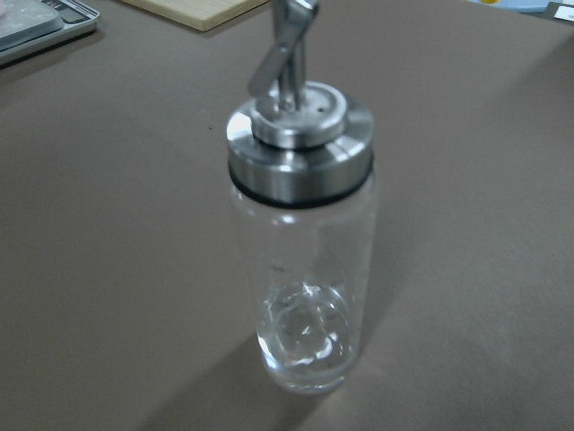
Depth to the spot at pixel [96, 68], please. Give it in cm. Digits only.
53
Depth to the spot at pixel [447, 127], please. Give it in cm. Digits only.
40
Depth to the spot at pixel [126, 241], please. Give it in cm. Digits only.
33
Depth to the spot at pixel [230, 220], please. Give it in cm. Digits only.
33
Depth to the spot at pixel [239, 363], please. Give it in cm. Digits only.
25
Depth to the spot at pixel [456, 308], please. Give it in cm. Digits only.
27
